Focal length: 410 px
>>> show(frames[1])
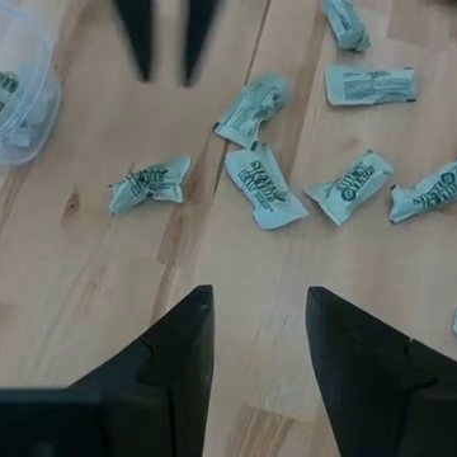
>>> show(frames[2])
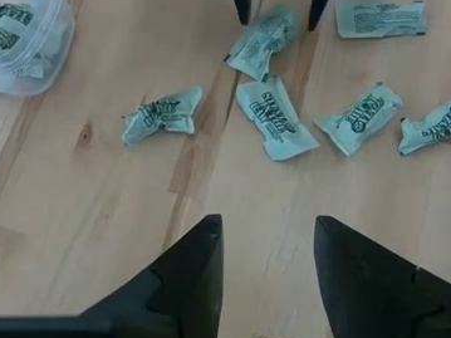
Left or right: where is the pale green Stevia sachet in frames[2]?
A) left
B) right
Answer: B
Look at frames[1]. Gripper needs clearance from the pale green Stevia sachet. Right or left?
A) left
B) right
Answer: A
